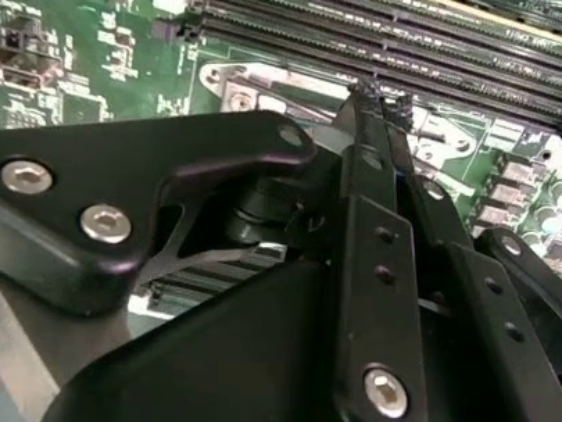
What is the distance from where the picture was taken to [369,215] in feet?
0.309

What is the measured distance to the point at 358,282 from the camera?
0.255 ft

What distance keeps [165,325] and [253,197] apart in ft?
0.132

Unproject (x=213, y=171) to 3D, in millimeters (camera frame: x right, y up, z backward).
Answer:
(-11, 7, -95)

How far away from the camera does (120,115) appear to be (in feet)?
0.682

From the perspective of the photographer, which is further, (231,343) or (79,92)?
(79,92)

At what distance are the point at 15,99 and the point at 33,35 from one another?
0.095 ft

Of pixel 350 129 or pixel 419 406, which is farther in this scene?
pixel 350 129

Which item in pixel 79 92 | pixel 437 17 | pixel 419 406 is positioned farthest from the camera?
pixel 79 92

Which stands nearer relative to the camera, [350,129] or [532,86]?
[350,129]

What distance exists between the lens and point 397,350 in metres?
0.070

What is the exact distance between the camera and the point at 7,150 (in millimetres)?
77

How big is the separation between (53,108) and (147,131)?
0.440 ft

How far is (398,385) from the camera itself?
6.5 centimetres

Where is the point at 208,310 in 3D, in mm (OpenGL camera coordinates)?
(-9, -13, -75)

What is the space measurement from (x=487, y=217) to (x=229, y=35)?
4.63 inches

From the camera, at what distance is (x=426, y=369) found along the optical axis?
8.0 centimetres

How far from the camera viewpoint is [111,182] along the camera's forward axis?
8.1 cm

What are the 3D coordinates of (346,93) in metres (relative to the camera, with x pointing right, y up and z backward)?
(0.023, 0.041, -0.189)

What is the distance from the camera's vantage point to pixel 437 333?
87mm

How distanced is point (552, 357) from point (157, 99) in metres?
0.155

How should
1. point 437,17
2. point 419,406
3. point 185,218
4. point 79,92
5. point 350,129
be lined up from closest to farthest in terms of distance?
point 419,406, point 185,218, point 350,129, point 437,17, point 79,92
